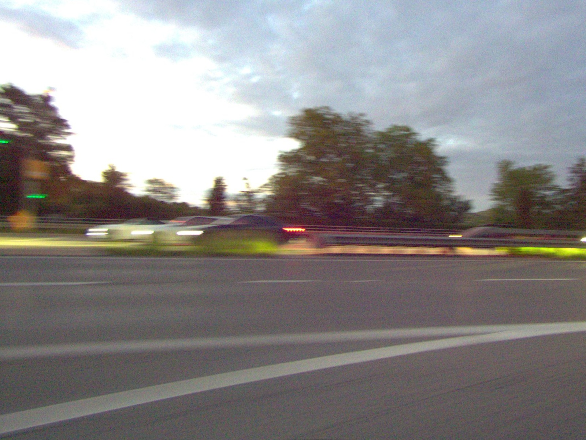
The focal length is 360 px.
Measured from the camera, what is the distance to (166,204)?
141 feet

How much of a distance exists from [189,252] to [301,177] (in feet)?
68.0

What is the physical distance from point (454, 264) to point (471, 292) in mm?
4589

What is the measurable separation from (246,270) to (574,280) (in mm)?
8439

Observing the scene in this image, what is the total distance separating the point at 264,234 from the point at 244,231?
34.7 inches

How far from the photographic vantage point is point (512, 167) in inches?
2162

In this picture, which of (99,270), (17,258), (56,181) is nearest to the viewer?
(99,270)

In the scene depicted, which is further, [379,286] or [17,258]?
[17,258]

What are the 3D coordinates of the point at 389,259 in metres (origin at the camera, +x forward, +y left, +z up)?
(12.03, -3.29, -1.28)

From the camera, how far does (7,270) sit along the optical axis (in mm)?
8240

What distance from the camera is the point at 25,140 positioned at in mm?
27893

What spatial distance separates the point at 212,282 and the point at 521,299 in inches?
235

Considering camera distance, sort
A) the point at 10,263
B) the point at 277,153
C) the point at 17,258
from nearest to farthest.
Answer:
the point at 10,263 < the point at 17,258 < the point at 277,153

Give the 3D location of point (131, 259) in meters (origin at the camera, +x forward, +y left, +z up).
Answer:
(10.40, 4.48, -1.06)

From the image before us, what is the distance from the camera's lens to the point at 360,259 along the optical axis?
39.4ft

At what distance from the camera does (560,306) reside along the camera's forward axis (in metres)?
5.98

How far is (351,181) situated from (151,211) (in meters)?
20.9

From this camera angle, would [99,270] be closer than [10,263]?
Yes

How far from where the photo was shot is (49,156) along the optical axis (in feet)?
94.5

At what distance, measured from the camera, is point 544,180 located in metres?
45.3

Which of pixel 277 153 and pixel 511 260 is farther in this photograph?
pixel 277 153

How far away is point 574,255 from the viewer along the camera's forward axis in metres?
14.8

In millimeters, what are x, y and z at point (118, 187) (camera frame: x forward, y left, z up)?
(38968, 18115, 3188)
